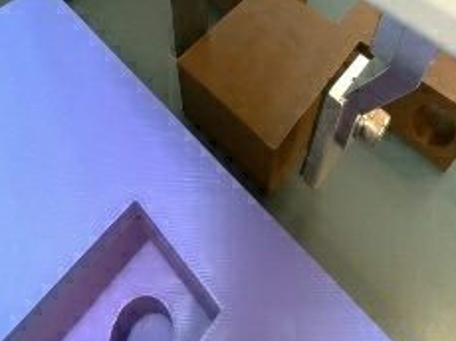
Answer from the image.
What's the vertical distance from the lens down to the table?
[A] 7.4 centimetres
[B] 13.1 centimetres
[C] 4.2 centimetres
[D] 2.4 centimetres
B

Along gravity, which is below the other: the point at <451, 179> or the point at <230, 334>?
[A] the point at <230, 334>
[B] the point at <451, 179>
B

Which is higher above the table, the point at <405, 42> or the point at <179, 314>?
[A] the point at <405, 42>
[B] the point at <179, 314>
A

